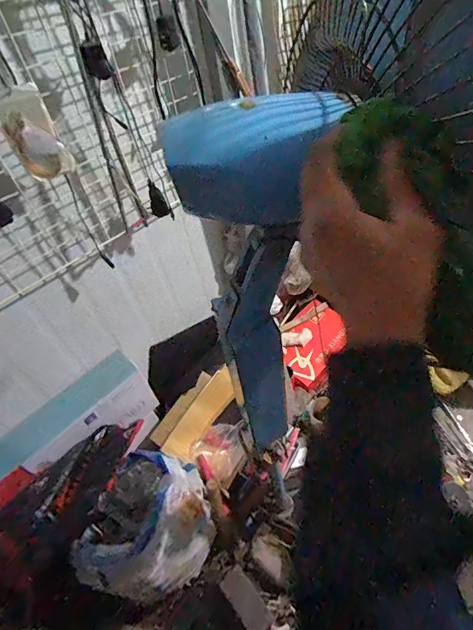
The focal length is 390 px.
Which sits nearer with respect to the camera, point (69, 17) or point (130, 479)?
point (69, 17)

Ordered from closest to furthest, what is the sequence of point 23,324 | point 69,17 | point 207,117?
point 207,117
point 69,17
point 23,324

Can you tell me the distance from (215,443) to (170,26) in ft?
3.434

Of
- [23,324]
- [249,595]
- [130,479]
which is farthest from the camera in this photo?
[249,595]

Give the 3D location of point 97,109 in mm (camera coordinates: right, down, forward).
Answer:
(-236, -363, 656)

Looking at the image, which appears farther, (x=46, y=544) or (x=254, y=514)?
(x=254, y=514)

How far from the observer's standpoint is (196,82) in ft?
2.434

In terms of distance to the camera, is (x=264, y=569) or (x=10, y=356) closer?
(x=10, y=356)

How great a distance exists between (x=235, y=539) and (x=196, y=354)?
0.496 metres

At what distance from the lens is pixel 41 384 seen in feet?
3.235

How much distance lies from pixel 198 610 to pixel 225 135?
1.159 meters

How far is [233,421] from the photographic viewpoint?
124.5cm

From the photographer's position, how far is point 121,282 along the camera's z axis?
1.003 m

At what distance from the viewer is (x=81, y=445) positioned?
3.296 feet

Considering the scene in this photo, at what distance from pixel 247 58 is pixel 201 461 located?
3.444 feet

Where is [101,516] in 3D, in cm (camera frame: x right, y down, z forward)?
(-27.3, 41.0, 94.6)

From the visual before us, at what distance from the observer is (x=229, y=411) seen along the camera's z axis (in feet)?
4.110

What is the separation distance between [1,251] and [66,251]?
12.0 centimetres

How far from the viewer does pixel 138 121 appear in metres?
0.778

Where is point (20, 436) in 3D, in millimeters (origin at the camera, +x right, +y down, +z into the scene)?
(-477, 257, 1009)

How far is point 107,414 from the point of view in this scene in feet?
3.461

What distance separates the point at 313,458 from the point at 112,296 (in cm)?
61.0

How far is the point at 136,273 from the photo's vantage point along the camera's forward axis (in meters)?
1.018
